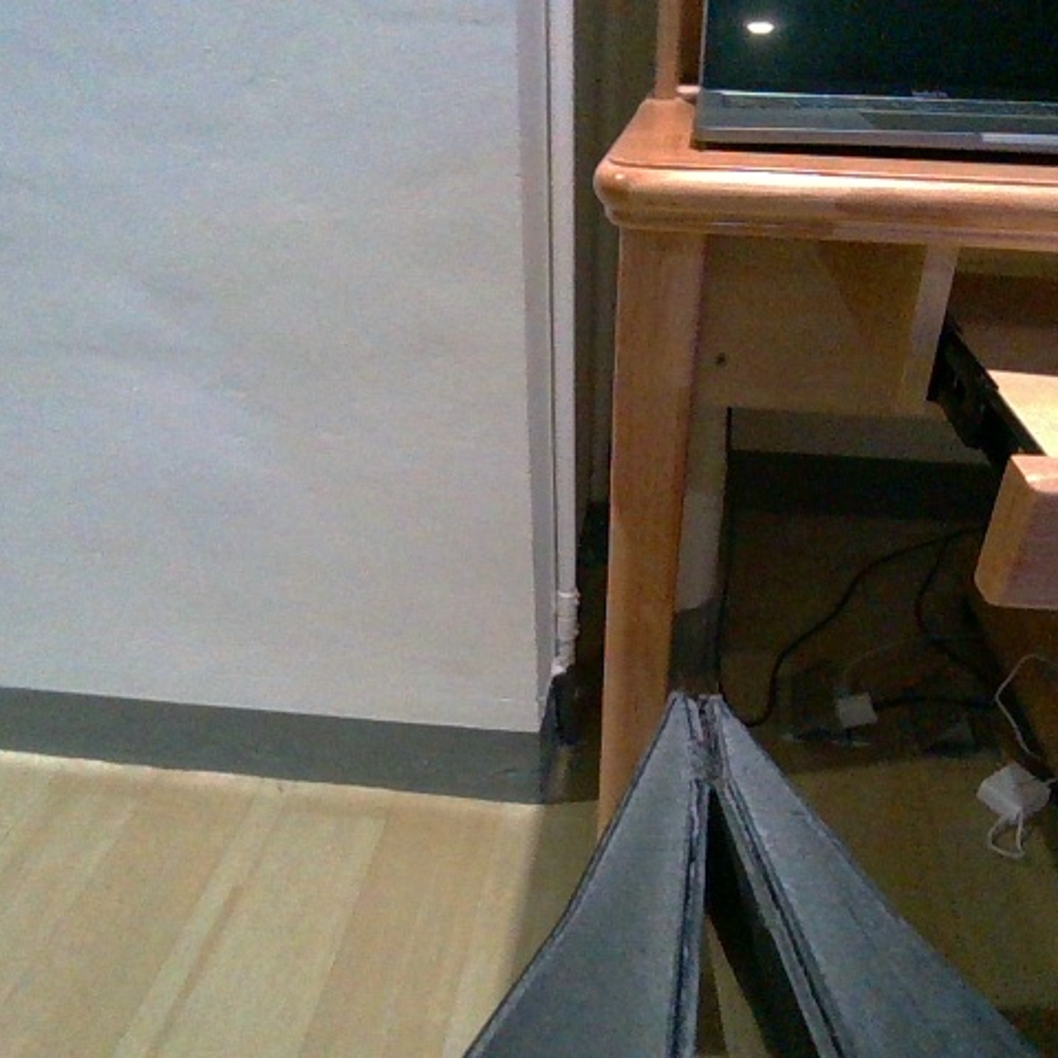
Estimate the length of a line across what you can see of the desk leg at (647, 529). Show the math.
Physical size ≈ 3.7 cm
Opposite edges: (612, 527), (680, 531)
Apparent size = sqrt((680 - 612)^2 + (531 - 527)^2) = 68 px
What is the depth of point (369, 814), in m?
1.029
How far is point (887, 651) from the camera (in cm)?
130.7
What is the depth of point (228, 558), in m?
0.883
